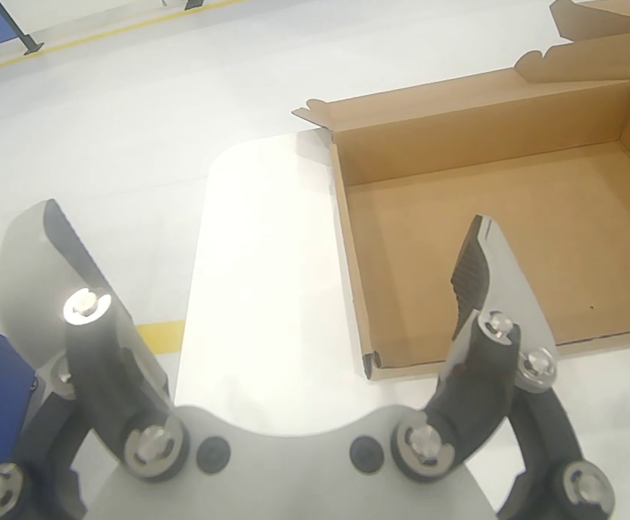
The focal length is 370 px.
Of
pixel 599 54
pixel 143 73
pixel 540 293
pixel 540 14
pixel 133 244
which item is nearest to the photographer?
pixel 540 293

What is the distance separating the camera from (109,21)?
103.93 inches

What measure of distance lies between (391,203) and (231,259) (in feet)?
0.597

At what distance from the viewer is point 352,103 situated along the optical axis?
435 millimetres

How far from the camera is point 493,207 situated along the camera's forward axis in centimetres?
36.7

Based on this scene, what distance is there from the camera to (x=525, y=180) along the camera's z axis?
0.376m

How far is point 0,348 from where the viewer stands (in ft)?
3.300

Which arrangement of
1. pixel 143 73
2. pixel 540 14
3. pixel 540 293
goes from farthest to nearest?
pixel 143 73 → pixel 540 14 → pixel 540 293

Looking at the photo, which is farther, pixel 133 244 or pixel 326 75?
pixel 326 75

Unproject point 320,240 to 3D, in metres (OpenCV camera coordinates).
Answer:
(0.006, -0.021, 0.389)

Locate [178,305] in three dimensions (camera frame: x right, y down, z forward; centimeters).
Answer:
(-45.6, 15.1, 122.2)

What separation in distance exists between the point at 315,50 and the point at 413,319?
1943mm

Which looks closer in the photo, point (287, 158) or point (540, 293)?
point (540, 293)

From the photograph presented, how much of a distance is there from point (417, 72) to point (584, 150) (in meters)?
1.447

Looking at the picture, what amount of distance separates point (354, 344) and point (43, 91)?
9.627 ft

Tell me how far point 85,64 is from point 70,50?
0.425 m

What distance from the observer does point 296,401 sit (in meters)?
0.313

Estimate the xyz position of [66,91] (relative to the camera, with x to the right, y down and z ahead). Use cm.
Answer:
(-164.3, -109.4, 213.4)

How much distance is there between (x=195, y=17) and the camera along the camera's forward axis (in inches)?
93.29

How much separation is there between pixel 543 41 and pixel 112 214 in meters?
2.109

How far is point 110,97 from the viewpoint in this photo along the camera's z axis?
1987mm

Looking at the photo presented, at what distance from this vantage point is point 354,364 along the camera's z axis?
32.1cm

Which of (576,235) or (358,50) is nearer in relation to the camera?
(576,235)
